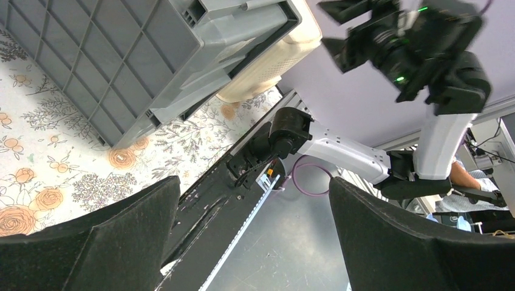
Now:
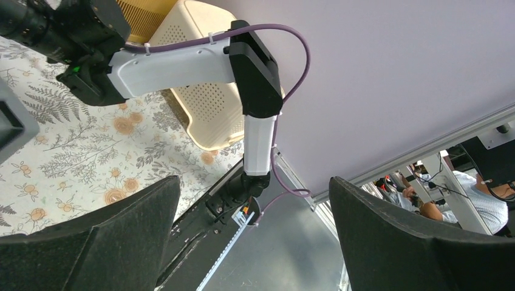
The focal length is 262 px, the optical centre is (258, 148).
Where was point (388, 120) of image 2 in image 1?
hidden
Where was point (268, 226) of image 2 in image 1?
[294, 191]
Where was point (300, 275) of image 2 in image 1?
[327, 244]
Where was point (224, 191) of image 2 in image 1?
[247, 151]
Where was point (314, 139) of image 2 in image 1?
[350, 94]
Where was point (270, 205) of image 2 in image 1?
[297, 168]
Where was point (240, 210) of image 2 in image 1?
[264, 172]
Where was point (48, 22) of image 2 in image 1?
moved
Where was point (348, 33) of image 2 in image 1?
out of view
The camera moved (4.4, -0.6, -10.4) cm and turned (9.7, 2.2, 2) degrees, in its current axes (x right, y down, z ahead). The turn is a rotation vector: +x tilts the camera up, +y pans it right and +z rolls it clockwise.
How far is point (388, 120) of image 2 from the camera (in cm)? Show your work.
In image 1: hidden, so can't triangulate
Depth: about 76.8 cm
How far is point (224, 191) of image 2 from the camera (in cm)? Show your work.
In image 1: (247, 151)
Lens distortion: small
With the camera's turn undone = (247, 151) rotated by (-9.7, -2.2, -2) degrees = (238, 197)
Disparity in x = 238 - 224 = 14 px
Pixels from centre = 238 - 258 = -20 px
Depth = (focal length * move right - pixels from centre * move ahead) / disparity = (262 * 4.4 - (-20) * (-10.4)) / 14 = (1152.8 - 208) / 14 = 944.8 / 14 = 67.5 cm
